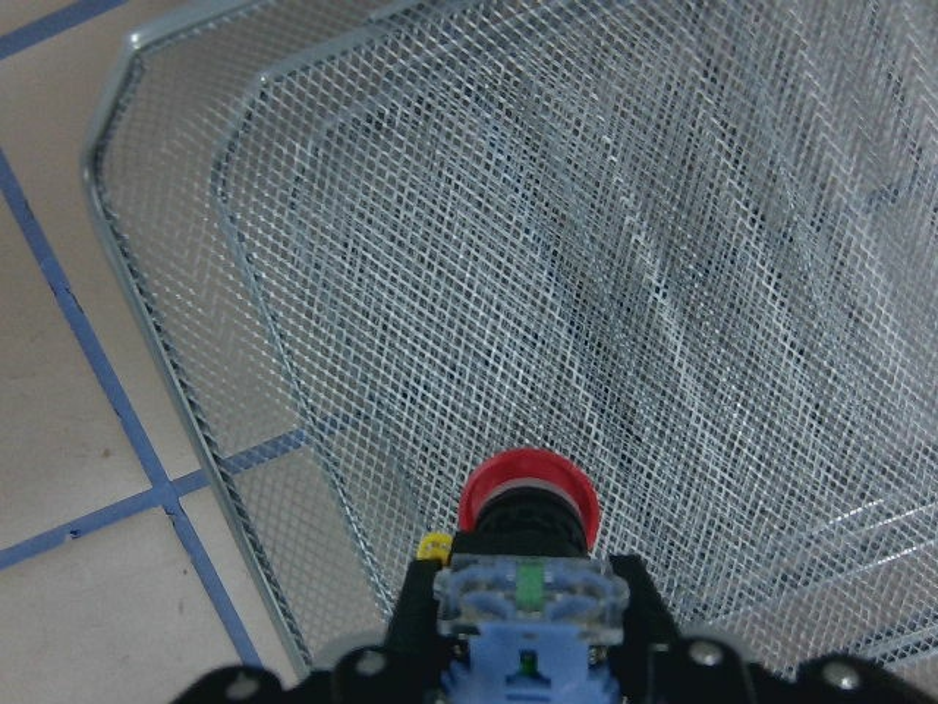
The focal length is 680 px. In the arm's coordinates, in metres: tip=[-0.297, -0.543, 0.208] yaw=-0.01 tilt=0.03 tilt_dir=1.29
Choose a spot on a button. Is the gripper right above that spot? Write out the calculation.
Button: pixel (526, 514)
Spot straight below the gripper: (522, 597)
Error right in the image ≈ 0.002 m
Error up in the image ≈ 0.016 m
Image right, in the arm's axes = (cos(yaw), sin(yaw)) = (cos(-0.01), sin(-0.01)) = (1.000, -0.010)
Image up, in the arm's axes = (-sin(yaw), cos(yaw)) = (0.010, 1.000)
Move = error right × image right + error up × image up = 0.002 × (1.000, -0.010) + 0.016 × (0.010, 1.000) = (0.002, 0.016) m
New position = tip + move = (-0.297, -0.543) + (0.002, 0.016) = (-0.295, -0.527) m
Distance to move = √(0.002² + 0.016²) = 0.016 m
Lined up (within 0.02 m)? 0.016 < 0.02, so yes
